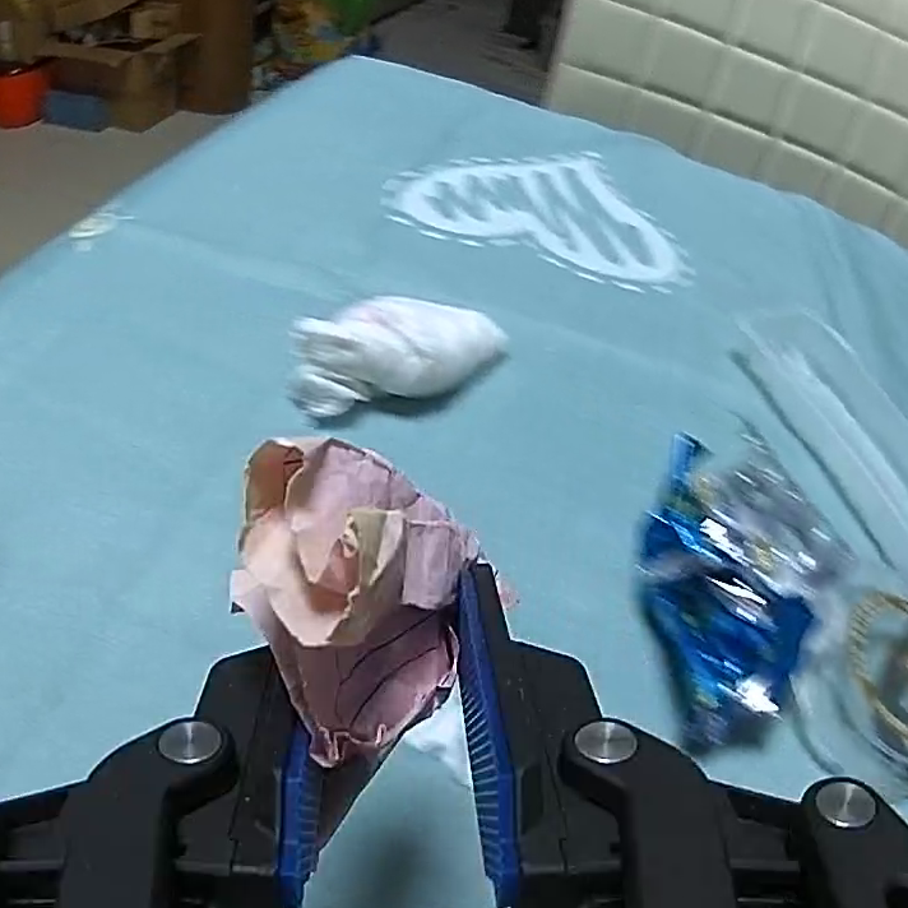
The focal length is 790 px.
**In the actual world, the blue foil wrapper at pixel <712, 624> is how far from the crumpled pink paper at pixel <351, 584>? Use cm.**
16.7 cm

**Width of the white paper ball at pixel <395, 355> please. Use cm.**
4.0 cm

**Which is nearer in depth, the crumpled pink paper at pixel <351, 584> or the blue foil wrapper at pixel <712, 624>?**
the crumpled pink paper

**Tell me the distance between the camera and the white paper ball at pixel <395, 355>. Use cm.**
28.1 cm

